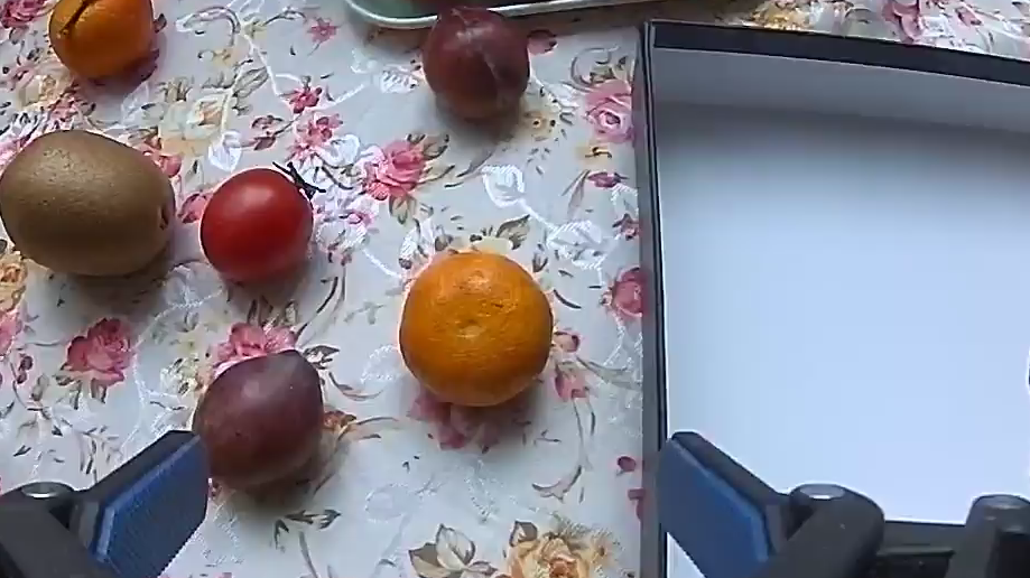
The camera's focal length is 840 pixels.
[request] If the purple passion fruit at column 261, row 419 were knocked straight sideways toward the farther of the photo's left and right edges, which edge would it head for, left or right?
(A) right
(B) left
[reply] A
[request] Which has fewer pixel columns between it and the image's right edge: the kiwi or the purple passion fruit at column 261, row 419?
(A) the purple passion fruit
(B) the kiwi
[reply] A
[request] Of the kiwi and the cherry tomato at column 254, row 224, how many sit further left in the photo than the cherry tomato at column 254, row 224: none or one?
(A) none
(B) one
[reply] B
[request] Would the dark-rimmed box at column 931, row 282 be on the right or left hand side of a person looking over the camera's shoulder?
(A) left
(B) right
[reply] B
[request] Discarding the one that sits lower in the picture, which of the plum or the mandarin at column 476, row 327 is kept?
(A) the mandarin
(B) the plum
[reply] B
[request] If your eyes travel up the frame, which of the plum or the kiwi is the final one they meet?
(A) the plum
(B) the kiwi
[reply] A
